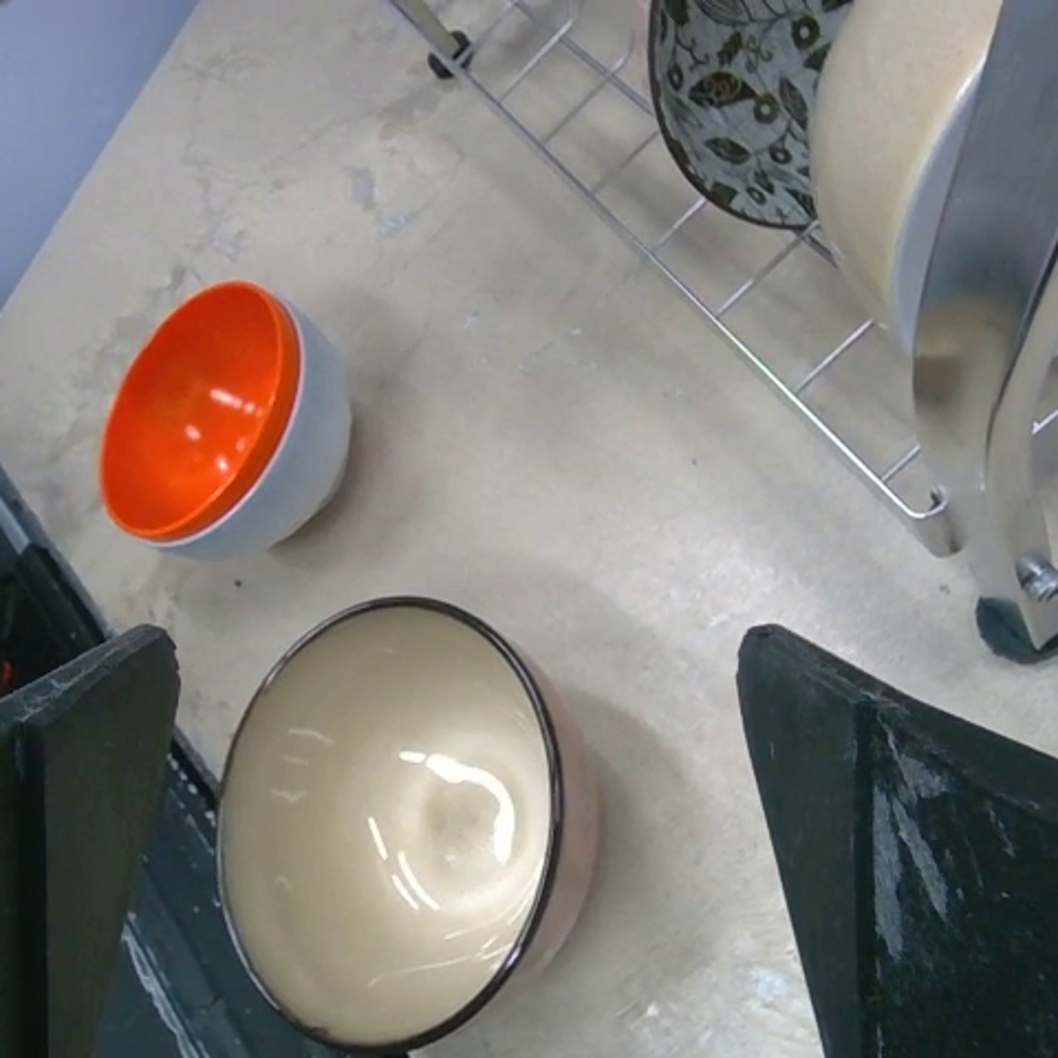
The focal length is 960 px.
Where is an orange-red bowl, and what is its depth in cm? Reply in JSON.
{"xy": [206, 391], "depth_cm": 42.0}
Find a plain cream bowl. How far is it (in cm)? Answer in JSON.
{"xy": [406, 825], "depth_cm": 34.7}
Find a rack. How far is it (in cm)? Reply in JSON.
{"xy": [1003, 408], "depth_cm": 14.5}
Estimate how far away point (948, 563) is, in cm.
27.5
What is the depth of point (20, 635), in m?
0.509
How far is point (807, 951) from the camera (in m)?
0.121
